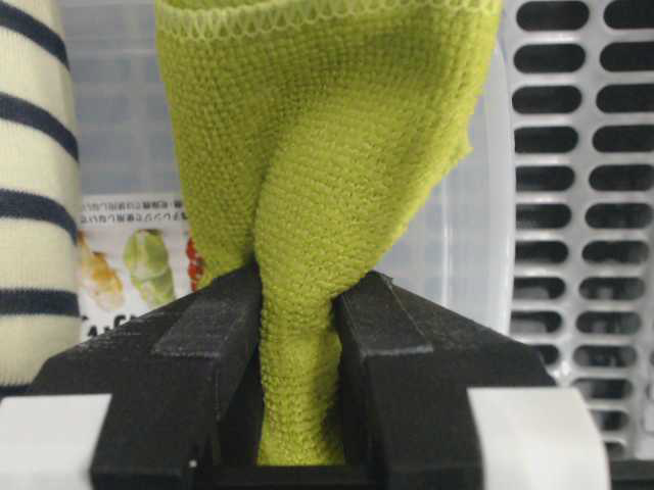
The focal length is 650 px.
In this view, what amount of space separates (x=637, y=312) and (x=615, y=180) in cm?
3.7

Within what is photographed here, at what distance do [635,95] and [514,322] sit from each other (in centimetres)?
6.7

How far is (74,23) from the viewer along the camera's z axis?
0.496 feet

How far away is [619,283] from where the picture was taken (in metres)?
0.176

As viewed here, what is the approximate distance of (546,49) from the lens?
16.1 centimetres

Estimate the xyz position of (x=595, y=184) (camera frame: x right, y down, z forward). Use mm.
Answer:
(73, -15, 170)

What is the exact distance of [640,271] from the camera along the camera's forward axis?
0.174m

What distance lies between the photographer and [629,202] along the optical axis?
169mm

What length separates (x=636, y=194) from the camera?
0.168 m

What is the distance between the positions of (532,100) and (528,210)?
29 mm

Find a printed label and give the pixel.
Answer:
(133,256)

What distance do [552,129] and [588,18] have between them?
0.028 meters

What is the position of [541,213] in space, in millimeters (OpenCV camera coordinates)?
(60, -7, 172)

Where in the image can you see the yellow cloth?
(316, 133)

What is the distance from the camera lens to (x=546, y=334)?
180 mm

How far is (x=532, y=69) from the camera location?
162mm
